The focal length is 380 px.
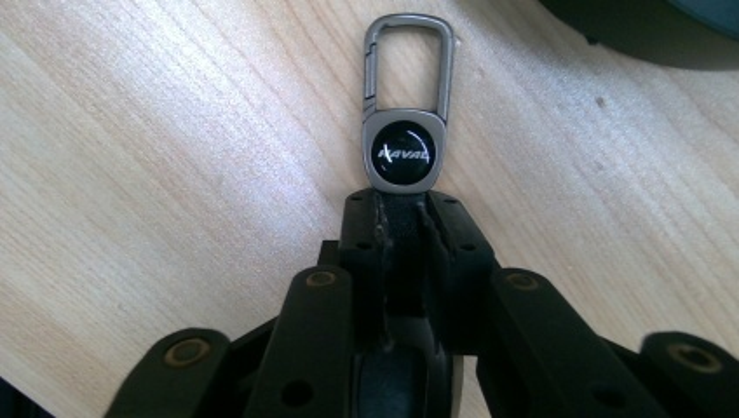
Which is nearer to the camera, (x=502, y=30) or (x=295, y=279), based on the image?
(x=295, y=279)

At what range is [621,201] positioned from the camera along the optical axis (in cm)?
10.6

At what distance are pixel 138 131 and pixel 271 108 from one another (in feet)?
0.122

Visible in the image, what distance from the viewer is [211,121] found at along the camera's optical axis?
101 mm

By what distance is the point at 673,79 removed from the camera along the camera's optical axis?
0.316 ft

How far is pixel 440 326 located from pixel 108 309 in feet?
0.340

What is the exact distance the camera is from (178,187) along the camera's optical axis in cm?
10.6

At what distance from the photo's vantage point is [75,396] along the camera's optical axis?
0.417 feet

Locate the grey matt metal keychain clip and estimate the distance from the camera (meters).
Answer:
(405,131), 0.082 meters

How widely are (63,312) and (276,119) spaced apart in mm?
92

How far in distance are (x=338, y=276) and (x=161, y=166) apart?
6.6 centimetres

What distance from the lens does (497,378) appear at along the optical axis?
0.220 feet

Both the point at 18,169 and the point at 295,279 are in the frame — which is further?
the point at 18,169

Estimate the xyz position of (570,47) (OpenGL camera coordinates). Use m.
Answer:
(0.051, 0.040, -0.095)

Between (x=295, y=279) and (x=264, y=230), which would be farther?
(x=264, y=230)

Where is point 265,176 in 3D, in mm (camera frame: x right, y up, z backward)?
(-29, 9, -105)

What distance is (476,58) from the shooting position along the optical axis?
0.096 metres

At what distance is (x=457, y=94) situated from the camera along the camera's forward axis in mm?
98

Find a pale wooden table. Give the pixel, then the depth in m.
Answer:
(157, 175), 0.105 m
